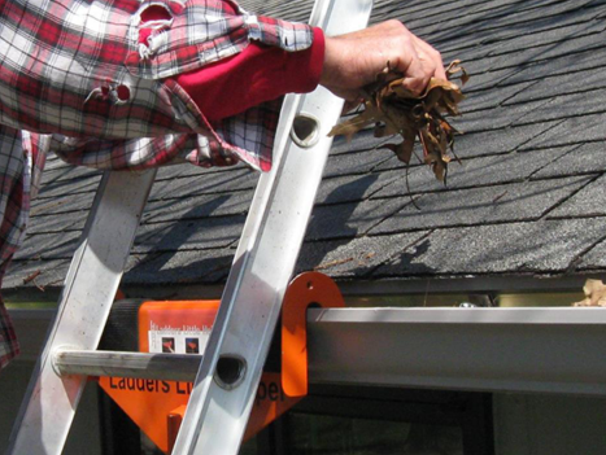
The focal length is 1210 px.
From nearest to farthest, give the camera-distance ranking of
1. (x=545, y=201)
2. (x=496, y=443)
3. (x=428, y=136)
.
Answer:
1. (x=428, y=136)
2. (x=545, y=201)
3. (x=496, y=443)

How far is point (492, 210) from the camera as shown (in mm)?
2471

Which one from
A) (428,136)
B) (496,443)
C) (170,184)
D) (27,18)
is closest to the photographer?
(27,18)

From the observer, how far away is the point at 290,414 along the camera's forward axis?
3.70m

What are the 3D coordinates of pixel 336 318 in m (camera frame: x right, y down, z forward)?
(0.06, 0.16, 2.12)

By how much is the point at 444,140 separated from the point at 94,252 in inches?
33.6

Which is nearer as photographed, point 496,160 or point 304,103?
point 304,103

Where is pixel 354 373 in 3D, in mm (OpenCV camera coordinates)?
(89, 255, 2148)

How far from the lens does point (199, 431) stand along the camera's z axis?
1926mm

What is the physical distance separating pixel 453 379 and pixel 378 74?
0.58 metres

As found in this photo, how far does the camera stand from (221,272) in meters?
2.67

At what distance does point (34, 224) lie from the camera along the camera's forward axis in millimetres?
4251

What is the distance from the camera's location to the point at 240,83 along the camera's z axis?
5.33 ft

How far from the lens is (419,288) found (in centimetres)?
225

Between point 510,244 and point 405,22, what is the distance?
10.1ft

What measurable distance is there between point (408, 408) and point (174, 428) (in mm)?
1167

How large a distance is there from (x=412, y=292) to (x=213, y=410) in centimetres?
50

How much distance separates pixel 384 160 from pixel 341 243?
58 centimetres

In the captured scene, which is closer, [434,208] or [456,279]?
[456,279]

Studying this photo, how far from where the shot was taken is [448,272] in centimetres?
220

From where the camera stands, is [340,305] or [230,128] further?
[340,305]

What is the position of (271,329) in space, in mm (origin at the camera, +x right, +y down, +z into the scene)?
(-53, 172, 2047)

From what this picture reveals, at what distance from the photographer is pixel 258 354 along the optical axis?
2.01 meters
